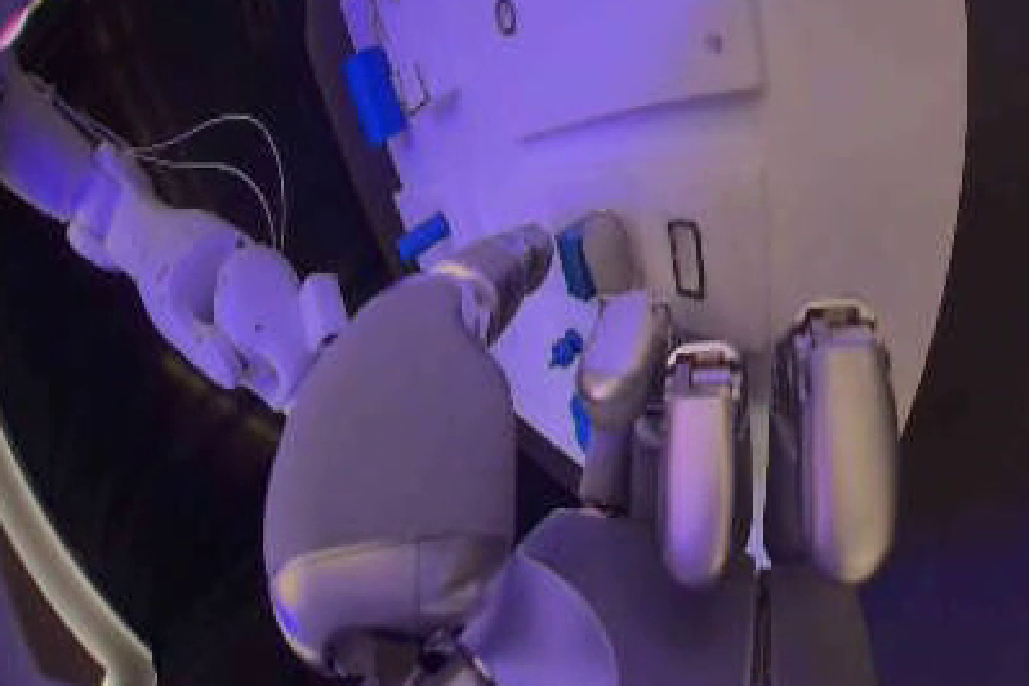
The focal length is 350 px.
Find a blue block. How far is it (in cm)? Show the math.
Position in the image: (370, 73)
Edges: (361, 52), (389, 135)
Apparent span = √((389 - 361)² + (135 - 52)²) = 88 px
Real span ≈ 5.7 cm
Depth = focal length · real span / apparent span = 350 · 5.7 / 88 = 22.7 cm
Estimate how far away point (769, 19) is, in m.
0.067
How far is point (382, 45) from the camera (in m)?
0.208
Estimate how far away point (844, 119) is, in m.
0.066
